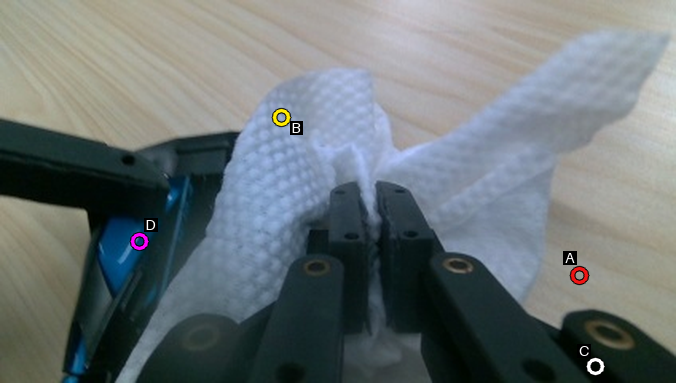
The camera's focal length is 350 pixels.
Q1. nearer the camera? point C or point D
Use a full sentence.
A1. From the camera's viewpoint, the closer of point C and point D is point C.

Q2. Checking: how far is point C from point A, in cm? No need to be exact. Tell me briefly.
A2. Point C and point A are 7 cm apart.

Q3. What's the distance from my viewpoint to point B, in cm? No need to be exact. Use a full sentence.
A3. Looking through the camera, point B is about 8 cm away.

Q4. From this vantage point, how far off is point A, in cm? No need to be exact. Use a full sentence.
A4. The z-distance from the camera to point A is 10 cm.

